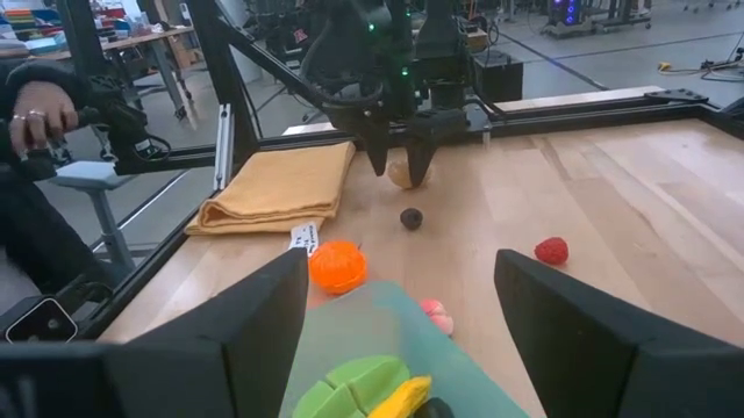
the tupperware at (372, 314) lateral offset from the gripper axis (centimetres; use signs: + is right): -1
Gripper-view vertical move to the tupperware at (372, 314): down
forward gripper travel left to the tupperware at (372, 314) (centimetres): 16
